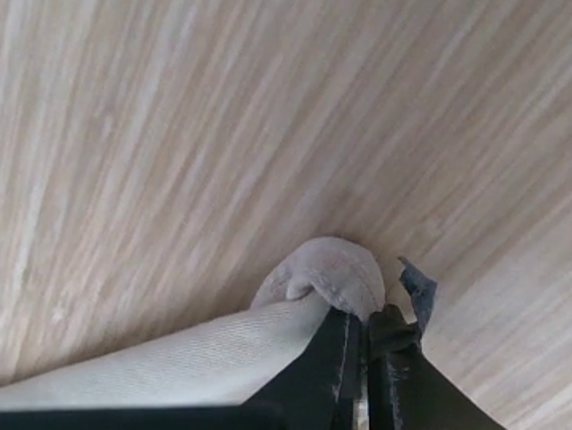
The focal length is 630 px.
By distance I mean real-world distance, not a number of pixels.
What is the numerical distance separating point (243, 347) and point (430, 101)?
0.271ft

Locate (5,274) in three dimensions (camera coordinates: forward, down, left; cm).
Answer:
(19.6, 1.8, 8.1)

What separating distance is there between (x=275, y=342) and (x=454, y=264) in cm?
5.1

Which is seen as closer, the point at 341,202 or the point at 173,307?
the point at 341,202

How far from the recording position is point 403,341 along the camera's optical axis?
113mm

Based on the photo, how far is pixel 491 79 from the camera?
4.37 inches

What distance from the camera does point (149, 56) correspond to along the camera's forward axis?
0.136m

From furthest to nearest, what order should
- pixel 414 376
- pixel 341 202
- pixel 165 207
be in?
pixel 165 207, pixel 341 202, pixel 414 376

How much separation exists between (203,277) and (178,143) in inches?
1.51

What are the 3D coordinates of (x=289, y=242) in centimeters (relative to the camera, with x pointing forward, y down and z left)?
(14.9, 0.7, -0.1)

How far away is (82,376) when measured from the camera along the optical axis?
0.201 meters

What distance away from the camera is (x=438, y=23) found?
0.110m

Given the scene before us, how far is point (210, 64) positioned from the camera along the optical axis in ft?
0.433

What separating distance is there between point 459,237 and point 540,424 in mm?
60

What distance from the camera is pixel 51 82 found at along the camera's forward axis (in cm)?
15.0

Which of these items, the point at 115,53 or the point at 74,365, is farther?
the point at 74,365

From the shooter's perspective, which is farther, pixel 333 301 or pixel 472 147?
pixel 333 301

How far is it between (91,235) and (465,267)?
9.8cm

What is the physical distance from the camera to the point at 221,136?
0.140 meters

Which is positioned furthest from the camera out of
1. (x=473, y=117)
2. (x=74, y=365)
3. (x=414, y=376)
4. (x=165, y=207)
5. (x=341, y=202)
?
(x=74, y=365)

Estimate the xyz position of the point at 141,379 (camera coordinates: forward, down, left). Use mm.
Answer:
(186, 48, 41)

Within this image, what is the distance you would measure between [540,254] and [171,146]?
0.085 m

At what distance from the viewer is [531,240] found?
125 mm
